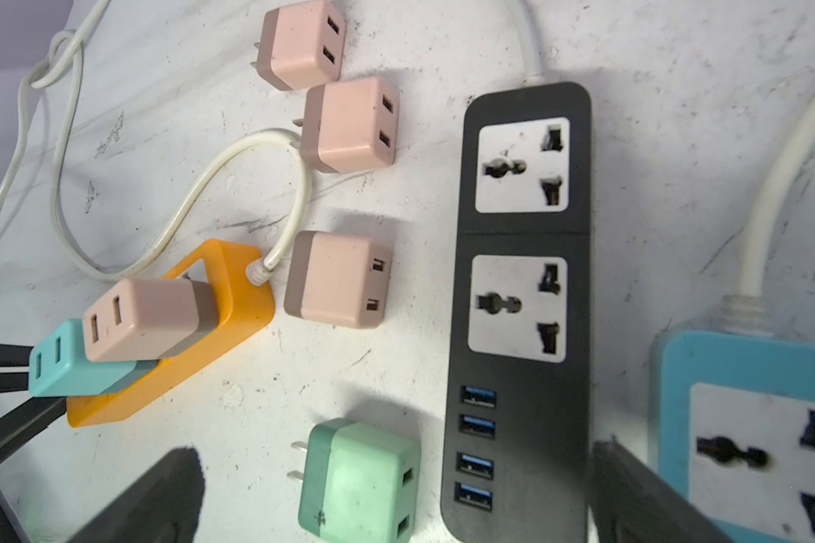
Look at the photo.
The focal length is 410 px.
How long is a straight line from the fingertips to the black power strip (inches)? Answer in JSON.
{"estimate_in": 3.0}
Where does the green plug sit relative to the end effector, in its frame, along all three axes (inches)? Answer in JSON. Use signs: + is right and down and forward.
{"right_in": -0.4, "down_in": 3.0, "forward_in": 1.8}
